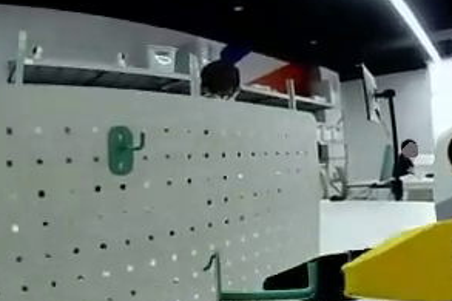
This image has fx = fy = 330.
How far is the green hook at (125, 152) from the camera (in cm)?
30.3
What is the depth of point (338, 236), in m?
1.130
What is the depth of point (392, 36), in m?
4.014
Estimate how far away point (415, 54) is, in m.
4.478
